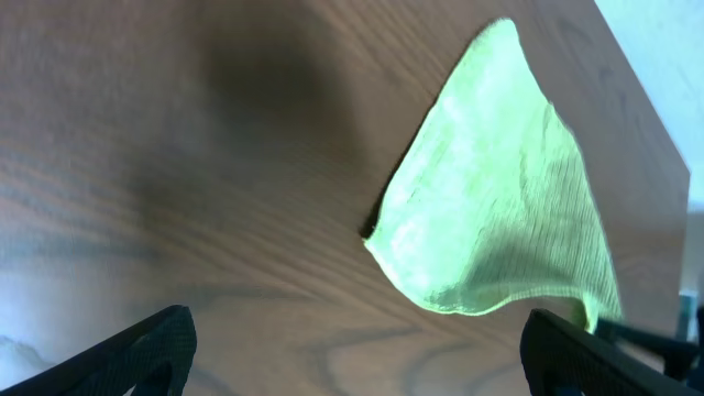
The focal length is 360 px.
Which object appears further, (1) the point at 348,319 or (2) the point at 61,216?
(1) the point at 348,319

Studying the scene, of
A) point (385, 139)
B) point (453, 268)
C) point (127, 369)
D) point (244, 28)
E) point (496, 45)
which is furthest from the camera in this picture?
point (496, 45)

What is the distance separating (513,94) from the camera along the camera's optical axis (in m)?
0.39

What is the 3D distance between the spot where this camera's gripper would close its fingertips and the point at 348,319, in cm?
18.1

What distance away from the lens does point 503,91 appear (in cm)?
38.0

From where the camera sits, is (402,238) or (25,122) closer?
(25,122)

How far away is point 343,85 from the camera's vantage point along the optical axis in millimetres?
266

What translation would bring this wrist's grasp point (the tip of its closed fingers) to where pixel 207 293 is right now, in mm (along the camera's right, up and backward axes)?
(-86, -21, -114)

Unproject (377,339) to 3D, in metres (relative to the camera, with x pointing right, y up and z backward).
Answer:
(0.018, -0.112, -0.284)

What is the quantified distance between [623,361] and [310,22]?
0.829 ft

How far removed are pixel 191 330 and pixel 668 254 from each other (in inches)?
37.91

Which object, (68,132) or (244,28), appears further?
(244,28)

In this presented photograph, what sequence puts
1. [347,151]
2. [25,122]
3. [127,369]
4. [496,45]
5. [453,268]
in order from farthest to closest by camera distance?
[496,45] > [453,268] > [347,151] > [25,122] > [127,369]

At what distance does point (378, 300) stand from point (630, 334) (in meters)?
0.20

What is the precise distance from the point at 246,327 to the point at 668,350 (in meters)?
0.32

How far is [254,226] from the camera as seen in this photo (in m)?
0.23

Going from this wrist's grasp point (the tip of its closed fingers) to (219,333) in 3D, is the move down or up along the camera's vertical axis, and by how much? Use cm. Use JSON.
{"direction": "down", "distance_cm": 4.7}

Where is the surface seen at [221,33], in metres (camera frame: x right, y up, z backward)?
(-0.080, 0.099, -0.213)

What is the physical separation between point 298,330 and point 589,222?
1.478ft

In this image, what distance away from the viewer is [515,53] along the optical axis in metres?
0.40

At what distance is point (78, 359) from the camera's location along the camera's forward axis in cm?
6.4

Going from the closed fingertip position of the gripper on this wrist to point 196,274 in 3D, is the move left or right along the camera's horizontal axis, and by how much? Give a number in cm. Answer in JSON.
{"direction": "left", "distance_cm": 9.1}

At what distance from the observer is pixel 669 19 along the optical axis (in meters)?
0.56

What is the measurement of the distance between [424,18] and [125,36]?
0.24 meters

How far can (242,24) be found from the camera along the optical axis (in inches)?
8.69

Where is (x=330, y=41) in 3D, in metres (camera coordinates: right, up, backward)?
(-0.018, 0.114, -0.258)

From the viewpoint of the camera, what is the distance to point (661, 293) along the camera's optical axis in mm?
720
